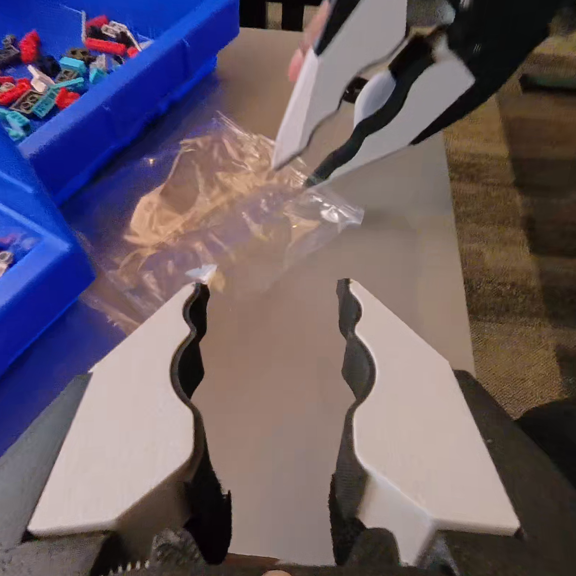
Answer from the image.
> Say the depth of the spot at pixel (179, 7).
0.323 metres
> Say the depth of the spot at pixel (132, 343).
0.100 metres
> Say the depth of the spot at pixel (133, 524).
0.059 metres
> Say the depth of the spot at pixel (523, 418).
0.275 metres
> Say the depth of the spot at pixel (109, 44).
0.339 metres
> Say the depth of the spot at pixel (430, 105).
0.216 metres
